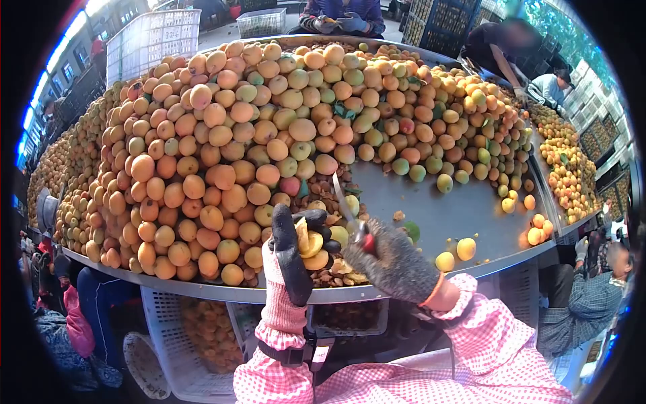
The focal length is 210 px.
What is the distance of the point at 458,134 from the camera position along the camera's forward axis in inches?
18.51

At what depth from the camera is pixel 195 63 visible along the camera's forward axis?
0.277 m

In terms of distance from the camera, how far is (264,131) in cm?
38.6

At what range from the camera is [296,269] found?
226mm

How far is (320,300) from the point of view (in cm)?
31.9

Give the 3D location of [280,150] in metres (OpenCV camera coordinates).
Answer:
(-0.096, -0.115, 0.388)

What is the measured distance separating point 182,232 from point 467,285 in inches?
18.09

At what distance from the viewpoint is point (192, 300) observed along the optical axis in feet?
1.978

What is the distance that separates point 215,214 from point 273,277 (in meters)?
0.191

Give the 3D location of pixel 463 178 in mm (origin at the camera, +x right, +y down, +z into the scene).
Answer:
(369, -82, 474)

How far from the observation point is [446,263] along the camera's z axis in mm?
366

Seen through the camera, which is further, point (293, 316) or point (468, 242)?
point (468, 242)

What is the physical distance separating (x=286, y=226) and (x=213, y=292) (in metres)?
0.218

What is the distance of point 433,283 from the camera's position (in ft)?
0.641

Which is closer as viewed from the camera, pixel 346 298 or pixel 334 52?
pixel 346 298

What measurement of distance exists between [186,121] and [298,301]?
0.387 meters

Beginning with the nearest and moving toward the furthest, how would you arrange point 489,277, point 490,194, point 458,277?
point 458,277, point 489,277, point 490,194

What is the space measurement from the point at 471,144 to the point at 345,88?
1.382 feet

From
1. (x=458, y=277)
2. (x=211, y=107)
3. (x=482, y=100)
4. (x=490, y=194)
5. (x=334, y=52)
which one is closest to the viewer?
(x=458, y=277)

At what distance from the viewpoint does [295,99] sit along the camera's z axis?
0.400 meters

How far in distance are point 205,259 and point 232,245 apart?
0.061 meters

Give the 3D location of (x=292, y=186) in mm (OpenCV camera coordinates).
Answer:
(-76, -46, 427)
